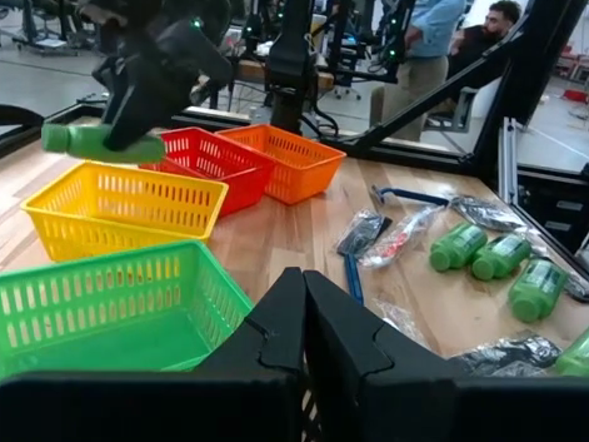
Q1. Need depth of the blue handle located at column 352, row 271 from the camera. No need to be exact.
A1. I'd say 446 mm.

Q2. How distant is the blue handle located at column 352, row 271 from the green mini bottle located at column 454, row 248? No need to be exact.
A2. ~132 mm

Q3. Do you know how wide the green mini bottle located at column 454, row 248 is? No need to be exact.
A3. The green mini bottle located at column 454, row 248: about 42 mm.

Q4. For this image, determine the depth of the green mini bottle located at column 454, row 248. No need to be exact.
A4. Roughly 475 mm.

